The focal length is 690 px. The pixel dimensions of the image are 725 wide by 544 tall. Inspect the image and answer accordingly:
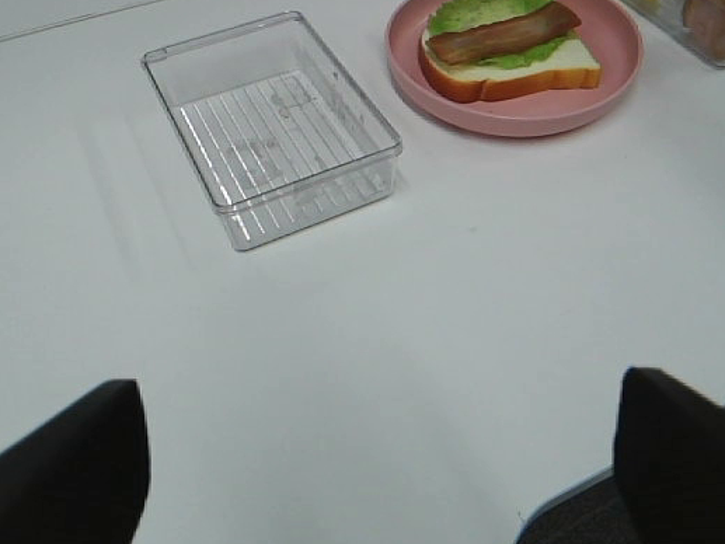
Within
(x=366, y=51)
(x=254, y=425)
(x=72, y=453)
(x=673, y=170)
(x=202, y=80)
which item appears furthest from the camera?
(x=366, y=51)

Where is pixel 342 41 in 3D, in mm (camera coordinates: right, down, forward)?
(-18, -209, 619)

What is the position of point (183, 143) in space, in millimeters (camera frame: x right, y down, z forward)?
(-124, -89, 480)

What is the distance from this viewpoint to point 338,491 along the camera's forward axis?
365 mm

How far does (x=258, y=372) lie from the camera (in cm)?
41.1

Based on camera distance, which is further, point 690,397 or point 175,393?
point 175,393

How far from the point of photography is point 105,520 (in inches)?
4.18

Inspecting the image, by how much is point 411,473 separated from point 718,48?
1.449ft

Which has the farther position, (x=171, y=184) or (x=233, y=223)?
(x=171, y=184)

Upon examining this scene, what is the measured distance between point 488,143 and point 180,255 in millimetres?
244

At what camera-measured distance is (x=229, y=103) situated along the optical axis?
569 millimetres

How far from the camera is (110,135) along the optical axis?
21.56 inches

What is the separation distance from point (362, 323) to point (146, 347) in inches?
5.16

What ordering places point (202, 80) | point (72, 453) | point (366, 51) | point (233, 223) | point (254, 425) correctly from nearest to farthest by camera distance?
point (72, 453)
point (254, 425)
point (233, 223)
point (202, 80)
point (366, 51)

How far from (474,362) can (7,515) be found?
1.137 feet

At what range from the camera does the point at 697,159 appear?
1.672ft

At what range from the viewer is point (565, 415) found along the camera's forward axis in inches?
15.22

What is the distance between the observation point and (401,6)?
0.595 m

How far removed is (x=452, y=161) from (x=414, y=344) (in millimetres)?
165

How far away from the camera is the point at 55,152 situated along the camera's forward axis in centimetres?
53.7

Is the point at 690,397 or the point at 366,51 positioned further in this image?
the point at 366,51

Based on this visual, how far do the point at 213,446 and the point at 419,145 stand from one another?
0.892 feet

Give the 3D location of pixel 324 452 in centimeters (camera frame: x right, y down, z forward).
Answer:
(-2.0, 9.7, 37.9)
